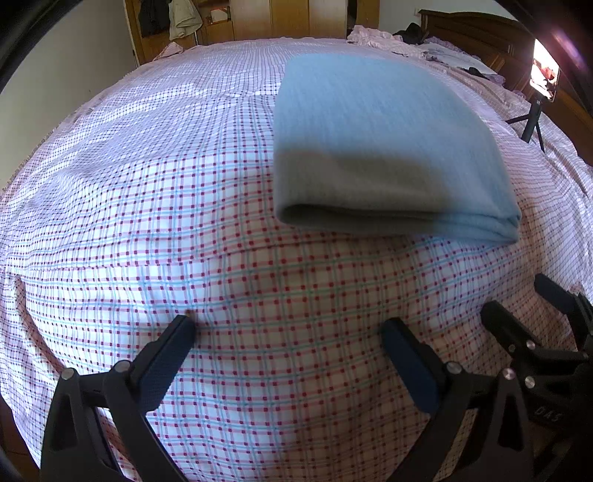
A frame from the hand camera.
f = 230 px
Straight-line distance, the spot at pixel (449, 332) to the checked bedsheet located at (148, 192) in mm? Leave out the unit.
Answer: 181
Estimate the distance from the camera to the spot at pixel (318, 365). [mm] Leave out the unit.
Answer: 85
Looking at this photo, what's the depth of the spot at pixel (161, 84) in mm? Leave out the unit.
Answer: 269
